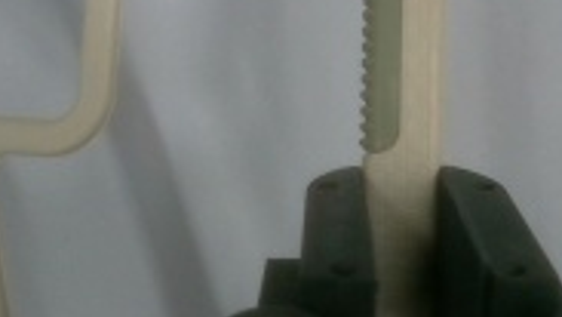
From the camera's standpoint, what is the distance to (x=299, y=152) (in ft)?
0.576

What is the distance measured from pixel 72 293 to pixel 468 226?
0.419ft

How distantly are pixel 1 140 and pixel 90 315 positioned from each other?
0.049m

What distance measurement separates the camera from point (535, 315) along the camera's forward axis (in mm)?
65

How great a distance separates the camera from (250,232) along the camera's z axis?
17.7 centimetres

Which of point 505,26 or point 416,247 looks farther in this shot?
point 505,26

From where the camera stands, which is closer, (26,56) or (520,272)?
(520,272)

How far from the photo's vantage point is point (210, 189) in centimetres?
17.5

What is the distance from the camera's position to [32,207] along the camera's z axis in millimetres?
170

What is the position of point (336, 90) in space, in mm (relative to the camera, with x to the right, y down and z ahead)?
(15, -17, 174)

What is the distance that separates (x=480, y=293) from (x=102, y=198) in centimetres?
12.3

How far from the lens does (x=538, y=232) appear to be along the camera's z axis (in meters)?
0.186

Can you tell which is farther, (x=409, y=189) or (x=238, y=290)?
(x=238, y=290)

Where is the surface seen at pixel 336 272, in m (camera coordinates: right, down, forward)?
(0.006, 0.012, 0.069)

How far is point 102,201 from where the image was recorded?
17.2cm

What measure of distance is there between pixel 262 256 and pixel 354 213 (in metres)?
0.101

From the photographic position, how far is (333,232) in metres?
0.076

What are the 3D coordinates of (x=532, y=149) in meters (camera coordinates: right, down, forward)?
(0.071, -0.003, 0.182)

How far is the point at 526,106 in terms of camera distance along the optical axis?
0.591 ft

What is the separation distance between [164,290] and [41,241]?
0.033 metres

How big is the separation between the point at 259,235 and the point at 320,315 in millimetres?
110
